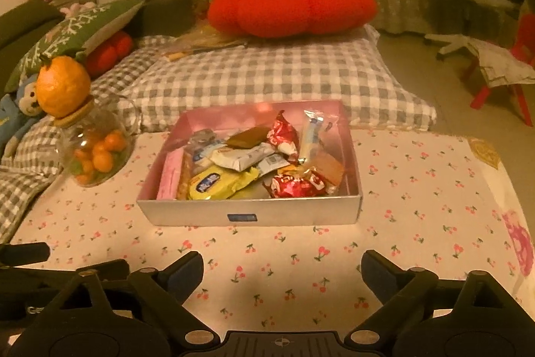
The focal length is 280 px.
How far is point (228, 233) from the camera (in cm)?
31.2
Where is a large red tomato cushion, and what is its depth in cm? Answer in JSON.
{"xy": [266, 10], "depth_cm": 44.1}
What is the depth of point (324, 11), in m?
0.45
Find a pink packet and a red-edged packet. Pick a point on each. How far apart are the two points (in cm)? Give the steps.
Pink packet: at (171, 169), depth ≈ 33.1 cm
Red-edged packet: at (283, 136), depth ≈ 34.9 cm
Offset in the image plane ≈ 14.3 cm
Depth offset = 34.9 − 33.1 = 1.8 cm
Distance = √(offset in the image plane² + depth offset²) = √(14.3² + 1.8²) = 14.4 cm
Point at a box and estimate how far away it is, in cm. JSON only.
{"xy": [335, 209], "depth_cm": 28.6}
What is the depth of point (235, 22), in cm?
49.0
